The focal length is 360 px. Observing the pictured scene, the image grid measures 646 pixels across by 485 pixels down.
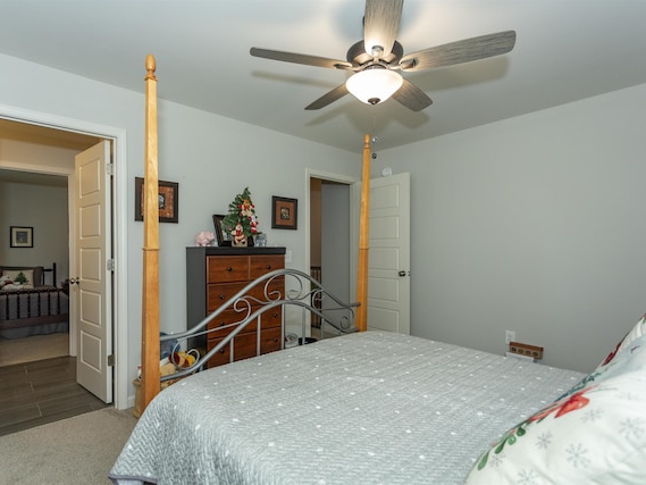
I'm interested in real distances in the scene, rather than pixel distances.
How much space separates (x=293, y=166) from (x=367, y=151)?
1.60 metres

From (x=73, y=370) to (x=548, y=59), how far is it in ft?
16.1

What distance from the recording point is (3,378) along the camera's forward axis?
3333mm

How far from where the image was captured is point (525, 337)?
132 inches

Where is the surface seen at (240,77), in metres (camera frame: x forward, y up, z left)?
(2.58, 1.20, 0.60)

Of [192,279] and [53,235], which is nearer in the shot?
[192,279]

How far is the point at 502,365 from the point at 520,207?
2.13 metres

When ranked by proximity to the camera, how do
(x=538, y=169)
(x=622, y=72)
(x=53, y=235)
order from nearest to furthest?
(x=622, y=72), (x=538, y=169), (x=53, y=235)

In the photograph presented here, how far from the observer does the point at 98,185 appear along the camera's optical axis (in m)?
2.89

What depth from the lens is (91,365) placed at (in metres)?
3.03

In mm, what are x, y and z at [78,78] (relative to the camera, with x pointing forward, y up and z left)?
(2544, 1187, 1774)

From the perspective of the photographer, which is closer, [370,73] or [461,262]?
[370,73]

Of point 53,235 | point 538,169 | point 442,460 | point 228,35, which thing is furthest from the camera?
point 53,235

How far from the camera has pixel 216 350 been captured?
5.74ft

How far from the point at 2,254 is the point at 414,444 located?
820 centimetres

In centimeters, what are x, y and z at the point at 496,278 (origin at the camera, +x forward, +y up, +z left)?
(354, -35, -169)

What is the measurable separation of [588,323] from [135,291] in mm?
3690

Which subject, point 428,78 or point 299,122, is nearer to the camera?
point 428,78

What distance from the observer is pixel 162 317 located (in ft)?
9.73

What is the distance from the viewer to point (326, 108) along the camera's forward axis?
10.5ft

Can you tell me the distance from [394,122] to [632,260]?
7.38ft

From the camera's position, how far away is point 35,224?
22.2 ft

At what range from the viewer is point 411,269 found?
13.9 feet
